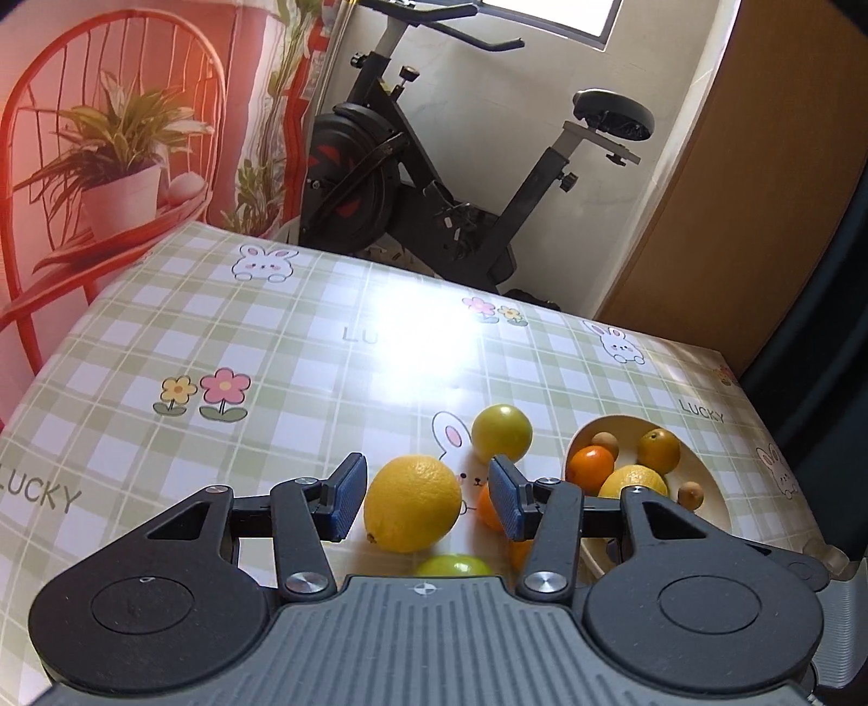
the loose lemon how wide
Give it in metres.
0.053m.

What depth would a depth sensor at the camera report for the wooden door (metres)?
0.463m.

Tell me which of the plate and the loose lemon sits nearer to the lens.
The loose lemon.

